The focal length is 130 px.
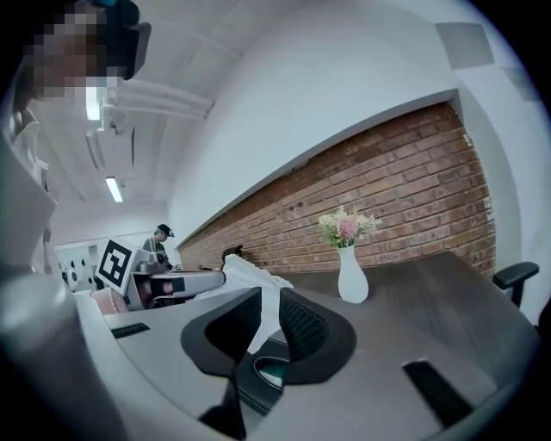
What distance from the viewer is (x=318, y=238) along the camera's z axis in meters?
0.761

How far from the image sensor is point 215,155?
1.187 metres

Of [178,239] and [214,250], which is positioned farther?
[178,239]

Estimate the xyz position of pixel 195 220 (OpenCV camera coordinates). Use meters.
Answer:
(-1.084, -0.065, 1.680)

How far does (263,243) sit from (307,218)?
438 mm

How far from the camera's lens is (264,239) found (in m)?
1.045

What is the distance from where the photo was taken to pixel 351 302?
36.5 cm

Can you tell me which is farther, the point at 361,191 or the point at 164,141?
the point at 164,141

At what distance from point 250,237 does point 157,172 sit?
2.925 m

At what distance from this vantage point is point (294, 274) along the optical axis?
2.809 ft

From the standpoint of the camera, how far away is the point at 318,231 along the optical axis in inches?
29.64

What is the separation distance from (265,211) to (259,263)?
1.529 feet

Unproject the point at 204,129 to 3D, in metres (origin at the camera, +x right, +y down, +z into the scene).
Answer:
(-0.879, -1.227, 1.343)

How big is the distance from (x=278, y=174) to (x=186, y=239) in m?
2.363

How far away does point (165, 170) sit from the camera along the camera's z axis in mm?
2318

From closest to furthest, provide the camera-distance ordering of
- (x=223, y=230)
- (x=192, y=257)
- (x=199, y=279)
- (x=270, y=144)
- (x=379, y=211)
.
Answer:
(x=199, y=279) → (x=379, y=211) → (x=270, y=144) → (x=223, y=230) → (x=192, y=257)

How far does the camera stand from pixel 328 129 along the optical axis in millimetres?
518
